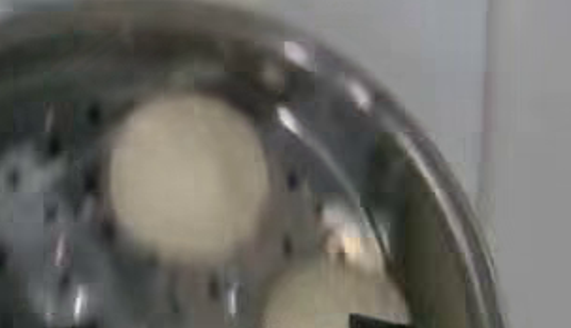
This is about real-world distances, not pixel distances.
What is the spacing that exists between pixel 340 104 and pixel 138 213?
10.2 centimetres

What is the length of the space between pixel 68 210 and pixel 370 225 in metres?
0.15

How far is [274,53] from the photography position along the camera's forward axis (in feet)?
0.86

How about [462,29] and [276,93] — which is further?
[462,29]

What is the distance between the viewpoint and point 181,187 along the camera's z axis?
26.6cm

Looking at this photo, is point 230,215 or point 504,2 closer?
point 230,215

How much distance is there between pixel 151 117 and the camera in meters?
0.28

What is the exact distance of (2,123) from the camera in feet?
0.90

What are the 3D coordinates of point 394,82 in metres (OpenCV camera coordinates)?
(0.088, -0.068, 0.538)

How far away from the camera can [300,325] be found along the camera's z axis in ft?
0.94

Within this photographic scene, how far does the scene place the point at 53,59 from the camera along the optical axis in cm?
26.2

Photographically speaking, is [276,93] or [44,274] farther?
[276,93]

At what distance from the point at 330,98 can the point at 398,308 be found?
10.6 centimetres

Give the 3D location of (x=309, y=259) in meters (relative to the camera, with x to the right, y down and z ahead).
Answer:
(0.011, 0.049, 0.321)

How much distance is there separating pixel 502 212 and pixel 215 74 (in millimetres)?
345

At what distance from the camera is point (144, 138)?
270mm

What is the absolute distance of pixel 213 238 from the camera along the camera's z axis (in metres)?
0.28
